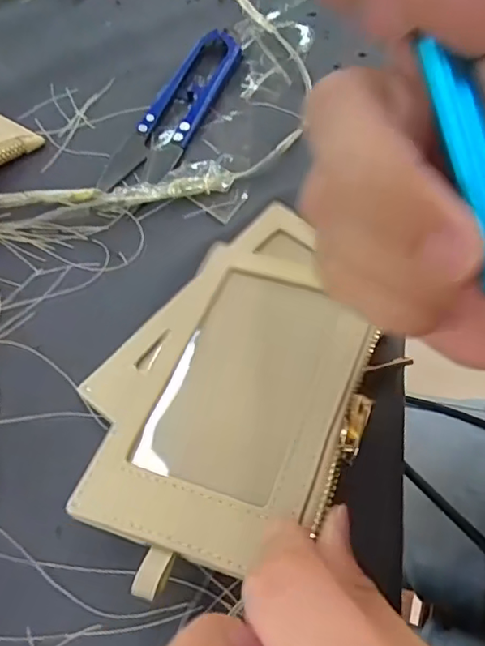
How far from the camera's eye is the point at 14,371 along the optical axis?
212 millimetres

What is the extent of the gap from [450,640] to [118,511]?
287 millimetres

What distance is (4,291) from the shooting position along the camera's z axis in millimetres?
230

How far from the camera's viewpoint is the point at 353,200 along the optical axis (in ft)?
0.326

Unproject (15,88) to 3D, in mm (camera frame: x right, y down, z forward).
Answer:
(-107, -115, 288)

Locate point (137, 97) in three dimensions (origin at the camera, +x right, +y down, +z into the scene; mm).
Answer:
(-49, -111, 280)

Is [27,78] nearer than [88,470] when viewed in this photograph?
No

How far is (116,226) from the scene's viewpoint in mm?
240

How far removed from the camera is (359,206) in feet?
0.324

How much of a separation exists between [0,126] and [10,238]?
64 mm

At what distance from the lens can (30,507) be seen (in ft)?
0.628

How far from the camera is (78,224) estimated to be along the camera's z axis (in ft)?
0.792

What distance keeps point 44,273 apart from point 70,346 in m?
0.036

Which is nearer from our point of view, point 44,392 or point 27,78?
point 44,392

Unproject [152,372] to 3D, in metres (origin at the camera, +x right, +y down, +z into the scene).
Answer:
(-0.029, 0.017, 0.199)

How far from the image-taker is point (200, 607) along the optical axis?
0.552 feet

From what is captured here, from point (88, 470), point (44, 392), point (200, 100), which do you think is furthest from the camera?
point (200, 100)

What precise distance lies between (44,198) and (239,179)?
8.2cm

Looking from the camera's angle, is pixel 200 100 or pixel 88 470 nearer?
pixel 88 470

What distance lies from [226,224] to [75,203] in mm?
64

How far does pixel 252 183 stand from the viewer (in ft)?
0.790

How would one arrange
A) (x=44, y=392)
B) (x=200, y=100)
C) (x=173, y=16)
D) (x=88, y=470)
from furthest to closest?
(x=173, y=16)
(x=200, y=100)
(x=44, y=392)
(x=88, y=470)
